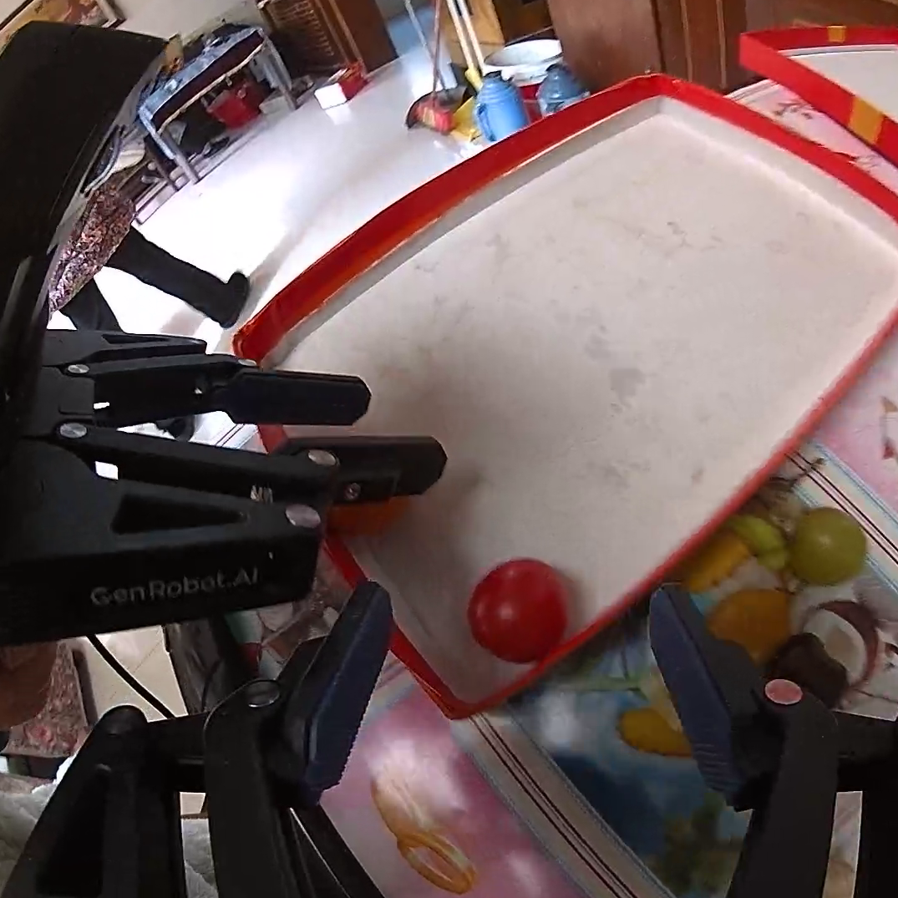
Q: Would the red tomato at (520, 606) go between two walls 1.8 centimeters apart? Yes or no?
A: no
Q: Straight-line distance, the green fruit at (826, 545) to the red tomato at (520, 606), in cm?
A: 9.8 centimeters
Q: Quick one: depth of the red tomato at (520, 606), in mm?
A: 145 millimeters
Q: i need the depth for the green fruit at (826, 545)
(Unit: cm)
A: 14.0 centimeters
